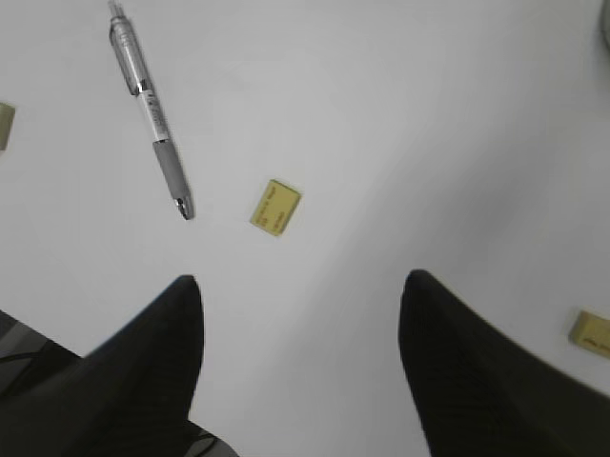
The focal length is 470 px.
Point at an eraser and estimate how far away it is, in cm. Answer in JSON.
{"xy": [278, 204], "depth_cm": 30.2}
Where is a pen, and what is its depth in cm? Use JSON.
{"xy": [124, 40], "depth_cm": 30.1}
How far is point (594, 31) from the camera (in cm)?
28.5
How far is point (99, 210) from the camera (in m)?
0.32
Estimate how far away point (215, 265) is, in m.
0.32
